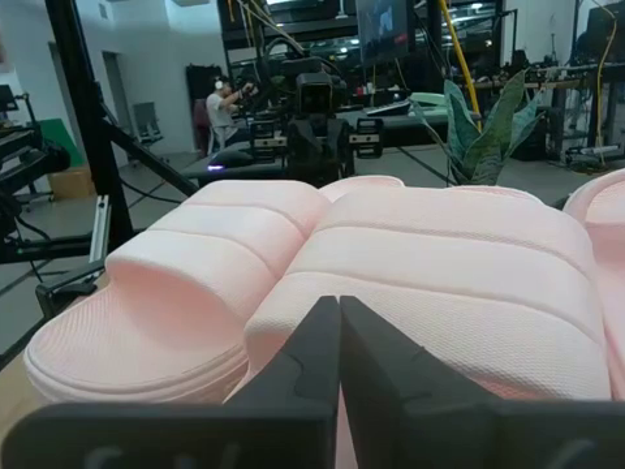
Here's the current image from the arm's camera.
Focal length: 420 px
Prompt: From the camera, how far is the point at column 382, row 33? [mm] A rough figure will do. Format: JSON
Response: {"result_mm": 1101}

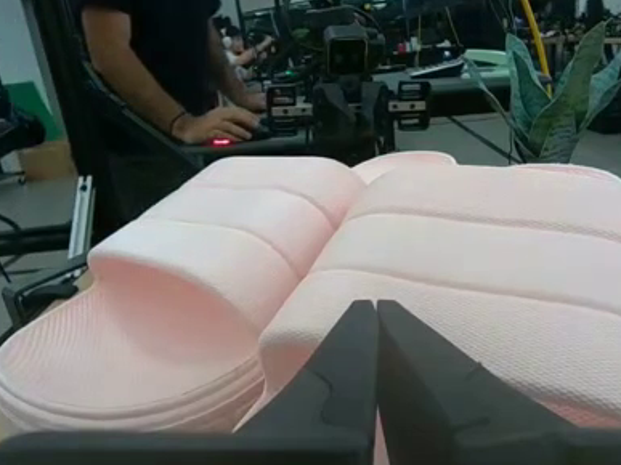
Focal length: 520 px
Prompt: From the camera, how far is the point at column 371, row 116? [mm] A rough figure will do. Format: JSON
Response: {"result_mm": 537}

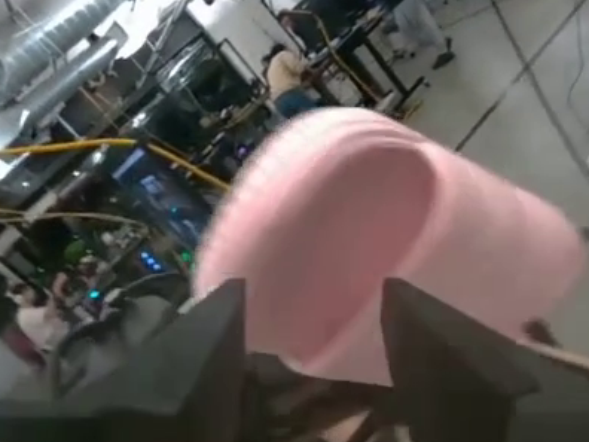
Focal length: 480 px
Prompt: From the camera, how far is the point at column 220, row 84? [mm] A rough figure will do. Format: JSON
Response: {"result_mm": 5398}

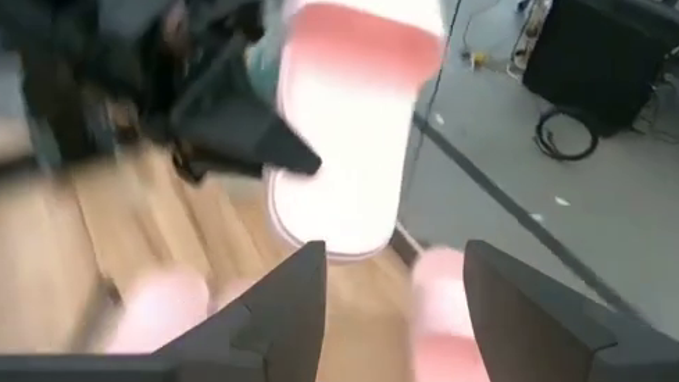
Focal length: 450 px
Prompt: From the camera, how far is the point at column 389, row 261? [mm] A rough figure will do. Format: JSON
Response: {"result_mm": 690}

